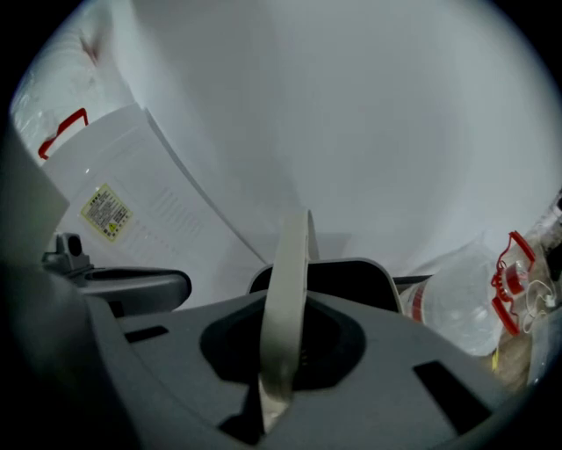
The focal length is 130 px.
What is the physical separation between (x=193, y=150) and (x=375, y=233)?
1.342 ft

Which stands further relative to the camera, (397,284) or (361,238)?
(397,284)

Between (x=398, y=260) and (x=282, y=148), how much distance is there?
45.0cm

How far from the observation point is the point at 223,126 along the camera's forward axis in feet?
0.526

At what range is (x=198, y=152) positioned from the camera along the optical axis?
0.199 metres

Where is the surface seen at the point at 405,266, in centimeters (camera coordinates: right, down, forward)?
(41.8, 14.9, 35.4)

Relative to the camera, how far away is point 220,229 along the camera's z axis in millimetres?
324

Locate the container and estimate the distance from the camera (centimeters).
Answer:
[167, 202], 19.9 centimeters

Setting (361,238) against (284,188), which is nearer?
(284,188)

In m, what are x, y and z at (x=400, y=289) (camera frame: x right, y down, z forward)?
(0.540, 0.305, 0.460)

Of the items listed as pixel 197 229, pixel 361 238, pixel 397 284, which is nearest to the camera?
pixel 197 229

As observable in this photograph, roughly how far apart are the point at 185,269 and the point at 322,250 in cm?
34.6

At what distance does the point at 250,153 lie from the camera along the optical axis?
189 mm

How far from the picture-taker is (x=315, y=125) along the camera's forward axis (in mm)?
141

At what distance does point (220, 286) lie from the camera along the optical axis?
31.6 cm

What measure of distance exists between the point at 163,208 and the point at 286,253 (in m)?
0.245

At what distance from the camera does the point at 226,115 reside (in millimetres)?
148

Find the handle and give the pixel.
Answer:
(285, 289)

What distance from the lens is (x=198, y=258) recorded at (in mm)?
261
